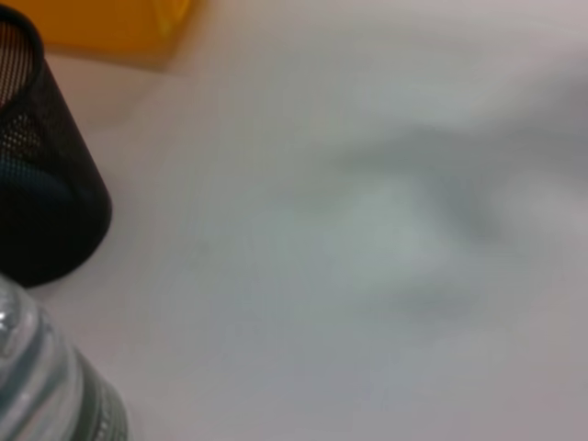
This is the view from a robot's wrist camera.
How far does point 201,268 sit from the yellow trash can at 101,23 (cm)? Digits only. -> 16.9
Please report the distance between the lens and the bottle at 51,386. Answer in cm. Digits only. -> 14.5
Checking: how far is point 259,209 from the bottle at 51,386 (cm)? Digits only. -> 16.6
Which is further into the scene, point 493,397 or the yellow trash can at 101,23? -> yellow trash can at 101,23
